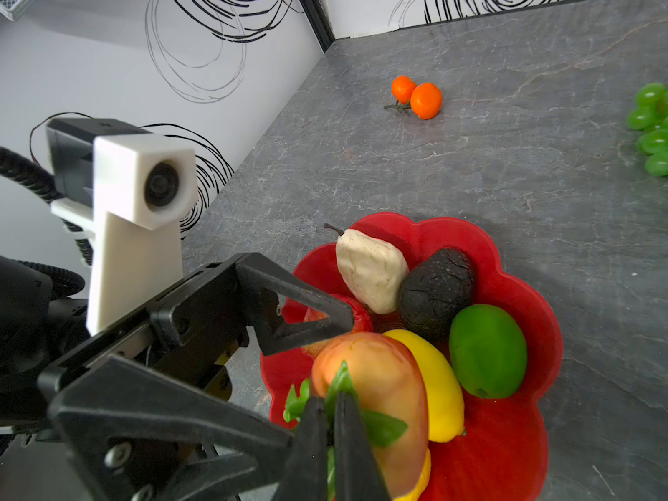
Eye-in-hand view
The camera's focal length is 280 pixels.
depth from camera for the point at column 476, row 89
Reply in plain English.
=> It's about 39.6 cm away.
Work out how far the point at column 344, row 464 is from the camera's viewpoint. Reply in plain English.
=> Its depth is about 6.4 cm.
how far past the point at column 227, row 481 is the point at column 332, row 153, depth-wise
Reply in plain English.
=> Roughly 38.4 cm.
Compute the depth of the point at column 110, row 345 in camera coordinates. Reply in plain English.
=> Depth: 12.0 cm.
